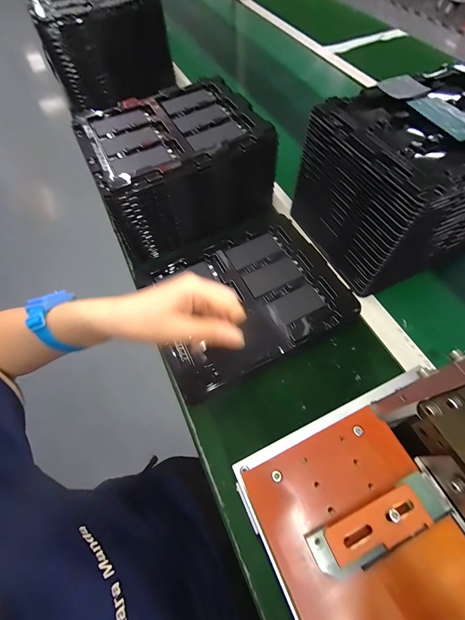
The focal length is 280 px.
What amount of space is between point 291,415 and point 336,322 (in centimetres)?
14.3

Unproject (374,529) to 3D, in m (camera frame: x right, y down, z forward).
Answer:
(0.108, 0.167, 0.217)

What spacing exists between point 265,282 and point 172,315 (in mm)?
222

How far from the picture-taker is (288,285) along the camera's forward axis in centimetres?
42.7

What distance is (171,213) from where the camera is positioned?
1.489 ft

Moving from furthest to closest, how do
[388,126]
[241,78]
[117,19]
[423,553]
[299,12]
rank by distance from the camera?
[299,12] → [241,78] → [117,19] → [388,126] → [423,553]

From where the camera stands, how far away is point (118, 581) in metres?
0.196

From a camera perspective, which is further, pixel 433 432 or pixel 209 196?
pixel 209 196

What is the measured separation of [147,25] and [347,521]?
3.193 feet

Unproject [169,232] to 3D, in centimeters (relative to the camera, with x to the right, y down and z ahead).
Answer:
(-10.7, -13.2, 48.2)

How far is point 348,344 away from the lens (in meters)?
0.415

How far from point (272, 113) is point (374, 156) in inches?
43.98

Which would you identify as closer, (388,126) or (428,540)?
(428,540)

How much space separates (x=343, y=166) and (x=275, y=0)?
5.194 feet

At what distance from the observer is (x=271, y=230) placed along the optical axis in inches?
18.84

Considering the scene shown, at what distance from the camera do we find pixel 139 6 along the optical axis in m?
0.614

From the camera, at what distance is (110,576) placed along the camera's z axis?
19.5 cm

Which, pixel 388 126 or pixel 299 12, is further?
pixel 299 12

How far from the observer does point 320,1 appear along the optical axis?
1317mm

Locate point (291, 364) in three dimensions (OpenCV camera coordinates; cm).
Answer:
(8.3, 7.7, 40.1)

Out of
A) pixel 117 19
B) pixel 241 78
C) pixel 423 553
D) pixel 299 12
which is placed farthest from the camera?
pixel 299 12

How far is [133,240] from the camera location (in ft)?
1.537

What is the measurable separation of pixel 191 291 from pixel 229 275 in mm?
200
